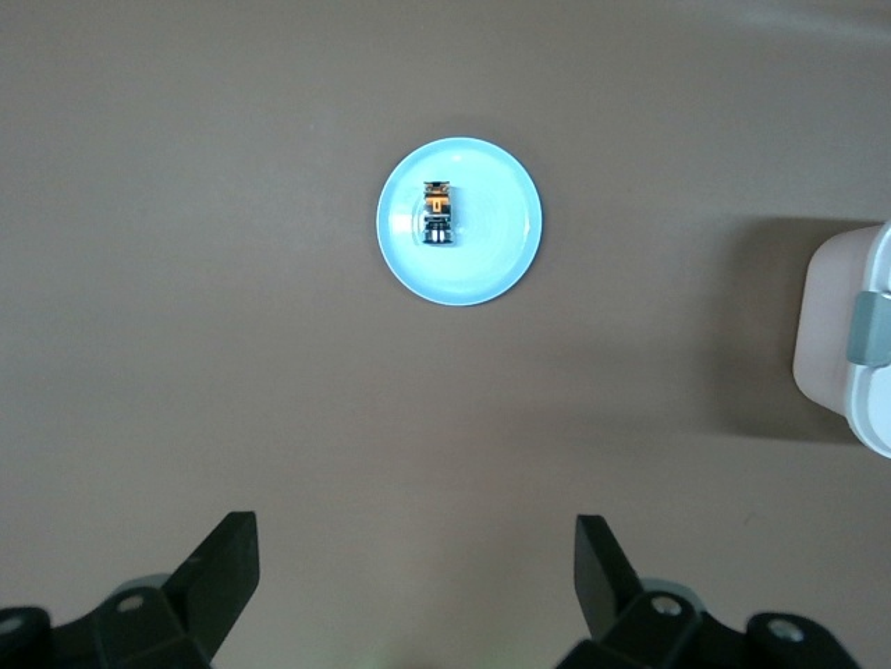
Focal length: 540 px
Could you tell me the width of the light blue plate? 18.4 cm
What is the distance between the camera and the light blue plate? 60.9 cm
